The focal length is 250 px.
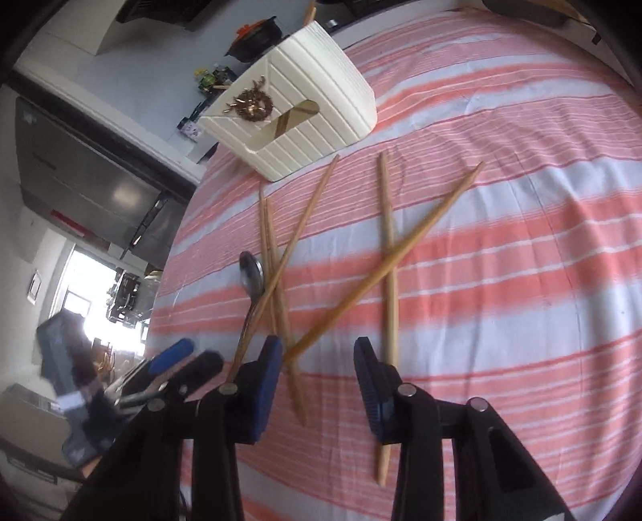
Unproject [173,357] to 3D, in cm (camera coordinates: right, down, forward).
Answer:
(-15.3, 8.7, 22.3)

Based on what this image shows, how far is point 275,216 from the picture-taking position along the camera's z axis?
252 millimetres

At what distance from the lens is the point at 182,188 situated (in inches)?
32.53

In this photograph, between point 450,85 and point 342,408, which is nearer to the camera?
point 342,408

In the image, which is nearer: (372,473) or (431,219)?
(372,473)

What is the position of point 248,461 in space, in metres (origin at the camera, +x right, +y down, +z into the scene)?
(-0.053, 0.144, 0.148)

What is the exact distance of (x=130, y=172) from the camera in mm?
717

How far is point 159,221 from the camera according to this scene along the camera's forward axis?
102.3cm

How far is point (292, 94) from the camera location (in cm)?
17.5

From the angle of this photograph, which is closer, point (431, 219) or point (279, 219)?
point (431, 219)

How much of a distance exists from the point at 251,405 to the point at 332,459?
0.281 ft

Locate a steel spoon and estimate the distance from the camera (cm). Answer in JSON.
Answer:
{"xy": [252, 276], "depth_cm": 21.6}

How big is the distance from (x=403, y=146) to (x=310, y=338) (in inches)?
6.73

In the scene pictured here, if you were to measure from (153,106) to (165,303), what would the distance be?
0.841 m

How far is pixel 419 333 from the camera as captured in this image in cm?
12.0

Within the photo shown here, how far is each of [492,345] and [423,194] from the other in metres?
0.108

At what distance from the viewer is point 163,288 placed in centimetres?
42.7

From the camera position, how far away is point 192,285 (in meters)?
0.329

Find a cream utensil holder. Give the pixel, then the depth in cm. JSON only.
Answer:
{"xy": [304, 116], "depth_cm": 19.8}
